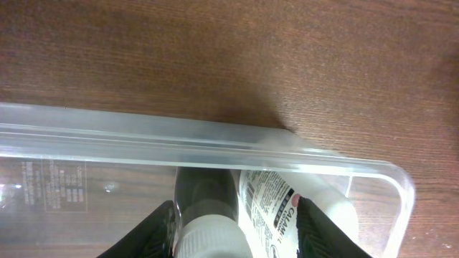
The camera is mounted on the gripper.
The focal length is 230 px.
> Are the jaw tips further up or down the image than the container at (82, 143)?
The jaw tips are further down in the image.
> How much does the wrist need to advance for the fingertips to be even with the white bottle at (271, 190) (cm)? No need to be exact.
4 cm ahead.
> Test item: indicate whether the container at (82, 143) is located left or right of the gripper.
Pretty sure it's left.
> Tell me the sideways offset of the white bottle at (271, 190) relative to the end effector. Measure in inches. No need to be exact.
Should be 1 in right.
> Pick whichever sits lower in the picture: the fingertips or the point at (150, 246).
In the picture, the point at (150, 246) appears lower than the fingertips.
